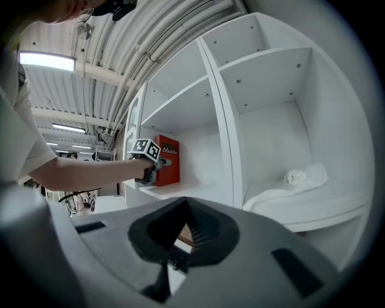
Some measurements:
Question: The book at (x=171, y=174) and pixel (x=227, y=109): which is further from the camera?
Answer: My answer is the book at (x=171, y=174).

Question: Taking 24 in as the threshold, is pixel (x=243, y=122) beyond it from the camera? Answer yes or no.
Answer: No

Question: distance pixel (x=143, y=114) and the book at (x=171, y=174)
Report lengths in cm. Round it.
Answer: That's roughly 36 cm.

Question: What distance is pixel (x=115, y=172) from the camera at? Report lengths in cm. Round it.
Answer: Depth: 23 cm.

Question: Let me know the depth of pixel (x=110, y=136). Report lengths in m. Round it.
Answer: The camera is 2.46 m from pixel (x=110, y=136).

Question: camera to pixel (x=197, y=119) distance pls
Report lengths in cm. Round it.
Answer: About 40 cm from the camera.

